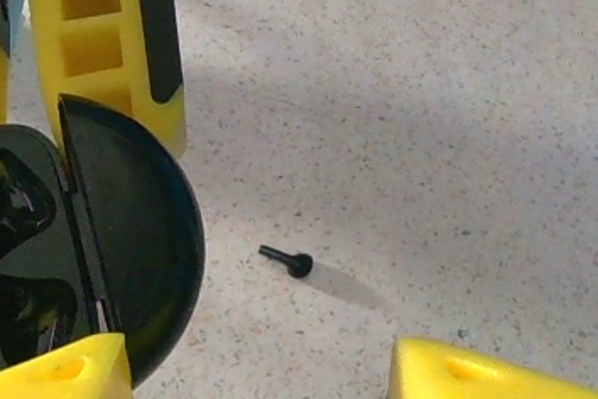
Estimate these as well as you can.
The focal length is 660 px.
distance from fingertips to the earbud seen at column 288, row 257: 11.6 in
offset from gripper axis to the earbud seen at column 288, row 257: right: 0.6 in, down: 6.5 in
